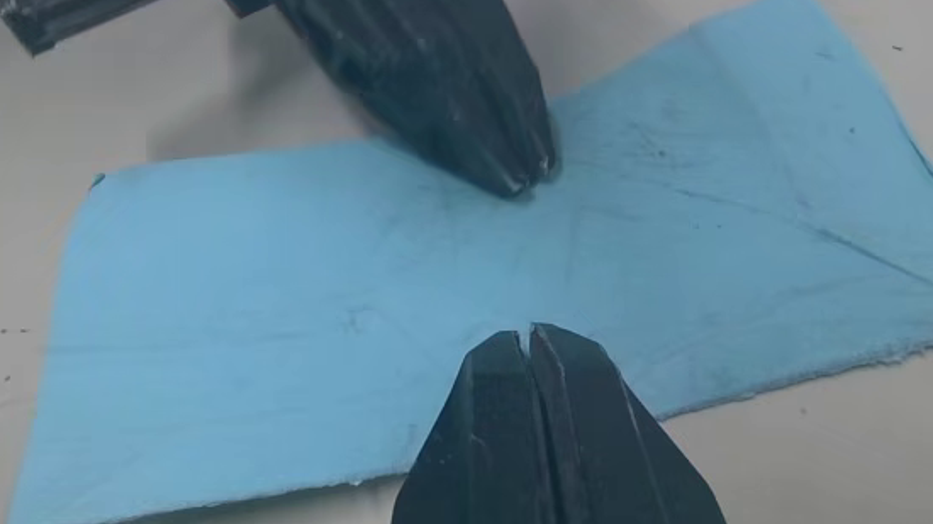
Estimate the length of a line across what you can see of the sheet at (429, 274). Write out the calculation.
Actual size ≈ 15.1 cm
Edge pixels: (42, 368), (921, 156)
Size in pixels = √((921 - 42)² + (368 - 156)²) = 904 px
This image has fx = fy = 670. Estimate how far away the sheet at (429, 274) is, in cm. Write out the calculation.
Distance = focal length · actual size / size in pixels = 670 · 15.1 / 904 = 11.2 cm
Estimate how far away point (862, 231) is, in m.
0.105
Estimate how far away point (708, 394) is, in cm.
9.6
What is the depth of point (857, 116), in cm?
11.8
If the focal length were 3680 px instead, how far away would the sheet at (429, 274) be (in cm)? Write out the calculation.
Distance = focal length · actual size / size in pixels = 3680 · 15.1 / 904 = 61.5 cm
